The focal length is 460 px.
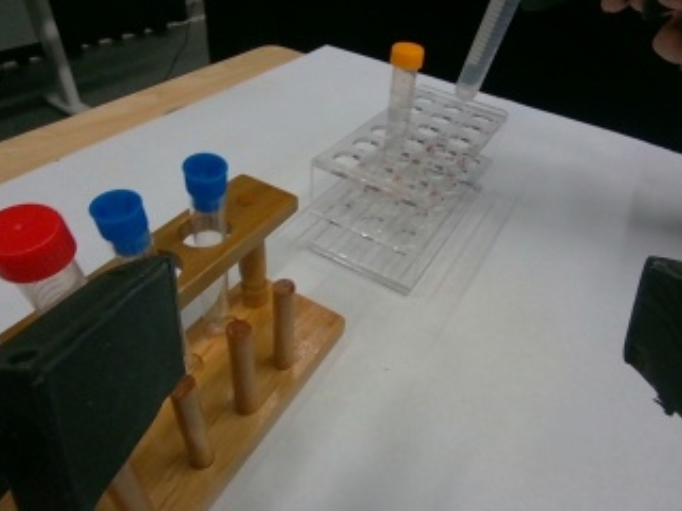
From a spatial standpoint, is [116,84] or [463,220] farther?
[116,84]

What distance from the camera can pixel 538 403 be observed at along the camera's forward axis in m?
0.247

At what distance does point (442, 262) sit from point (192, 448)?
20.6cm

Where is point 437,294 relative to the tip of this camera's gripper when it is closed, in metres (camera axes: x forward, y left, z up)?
(0.191, -0.050, -0.018)

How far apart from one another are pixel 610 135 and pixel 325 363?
44.4cm

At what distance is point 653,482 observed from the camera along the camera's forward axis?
0.218 metres

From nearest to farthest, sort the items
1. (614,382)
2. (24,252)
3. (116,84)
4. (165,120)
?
(24,252)
(614,382)
(165,120)
(116,84)

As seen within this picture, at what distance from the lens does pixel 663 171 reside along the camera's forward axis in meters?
0.451

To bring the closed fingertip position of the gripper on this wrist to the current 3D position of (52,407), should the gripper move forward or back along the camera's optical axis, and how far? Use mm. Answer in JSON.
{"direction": "back", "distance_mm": 58}

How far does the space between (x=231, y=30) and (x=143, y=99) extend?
1.037 m

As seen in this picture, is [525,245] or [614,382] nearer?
[614,382]

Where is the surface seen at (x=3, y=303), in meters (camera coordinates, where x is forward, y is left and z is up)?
(0.274, 0.195, -0.028)

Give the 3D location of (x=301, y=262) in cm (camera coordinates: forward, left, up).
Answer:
(31.7, 2.6, -0.5)

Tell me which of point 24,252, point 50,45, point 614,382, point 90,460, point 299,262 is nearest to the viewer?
point 90,460

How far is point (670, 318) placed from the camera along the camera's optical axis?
0.073 meters

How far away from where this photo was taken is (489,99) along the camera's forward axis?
0.552 metres

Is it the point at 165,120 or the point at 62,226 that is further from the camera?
the point at 165,120

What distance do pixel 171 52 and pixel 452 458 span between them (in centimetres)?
244.3

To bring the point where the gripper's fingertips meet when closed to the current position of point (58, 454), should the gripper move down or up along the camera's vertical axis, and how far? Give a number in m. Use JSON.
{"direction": "down", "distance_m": 0.017}

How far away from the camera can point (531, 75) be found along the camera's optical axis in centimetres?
83.7

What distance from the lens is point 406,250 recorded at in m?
0.328

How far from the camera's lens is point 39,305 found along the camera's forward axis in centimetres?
13.8

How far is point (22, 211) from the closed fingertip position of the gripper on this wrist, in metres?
0.105

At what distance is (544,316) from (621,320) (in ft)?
0.173

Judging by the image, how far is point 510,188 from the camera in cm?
40.6

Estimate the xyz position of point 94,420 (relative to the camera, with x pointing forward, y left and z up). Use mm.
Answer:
(63, 33, -22)

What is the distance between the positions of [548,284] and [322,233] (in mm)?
164
